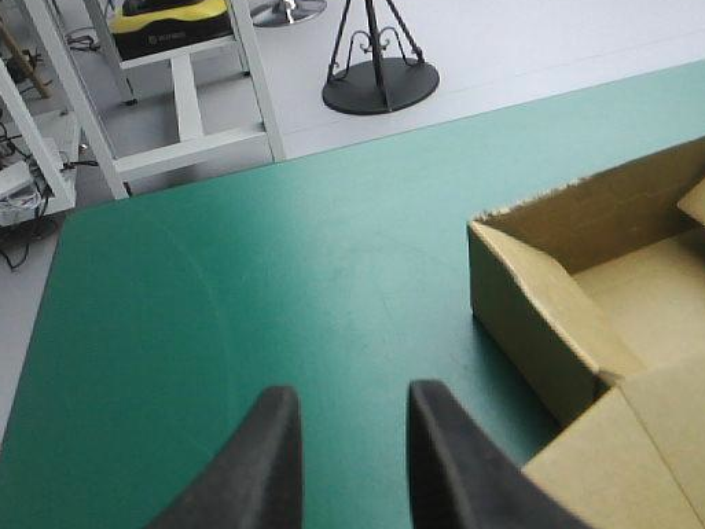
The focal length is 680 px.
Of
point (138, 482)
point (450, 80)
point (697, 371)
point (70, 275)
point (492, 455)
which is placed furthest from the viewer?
point (450, 80)

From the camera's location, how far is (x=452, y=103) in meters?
2.703

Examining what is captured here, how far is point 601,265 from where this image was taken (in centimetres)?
62.7

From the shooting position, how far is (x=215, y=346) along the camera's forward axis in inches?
24.58

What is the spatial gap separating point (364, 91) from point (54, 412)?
254.8 centimetres

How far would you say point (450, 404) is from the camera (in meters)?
0.106

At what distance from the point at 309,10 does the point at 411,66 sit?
1055 mm

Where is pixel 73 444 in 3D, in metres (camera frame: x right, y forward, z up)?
(-0.228, 0.559, -0.147)

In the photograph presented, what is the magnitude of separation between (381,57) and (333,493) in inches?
105.85

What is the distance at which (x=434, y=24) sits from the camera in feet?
11.027

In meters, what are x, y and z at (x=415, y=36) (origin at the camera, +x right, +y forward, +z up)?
(0.306, 3.290, 1.108)

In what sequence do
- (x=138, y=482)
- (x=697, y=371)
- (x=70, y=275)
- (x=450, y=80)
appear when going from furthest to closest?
(x=450, y=80) > (x=70, y=275) > (x=138, y=482) > (x=697, y=371)

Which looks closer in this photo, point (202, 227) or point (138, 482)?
point (138, 482)

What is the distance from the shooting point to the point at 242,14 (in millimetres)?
2114

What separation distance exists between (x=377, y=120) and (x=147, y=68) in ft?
4.597

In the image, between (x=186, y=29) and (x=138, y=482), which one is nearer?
(x=138, y=482)

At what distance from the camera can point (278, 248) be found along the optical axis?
73.0 cm

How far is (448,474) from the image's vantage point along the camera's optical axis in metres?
0.085

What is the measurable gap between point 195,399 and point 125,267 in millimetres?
231

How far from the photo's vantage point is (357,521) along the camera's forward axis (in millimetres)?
471

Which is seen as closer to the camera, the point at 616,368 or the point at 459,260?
the point at 616,368

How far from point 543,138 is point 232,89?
8.490 ft

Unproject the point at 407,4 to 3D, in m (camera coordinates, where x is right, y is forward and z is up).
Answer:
(0.294, 3.637, 1.393)
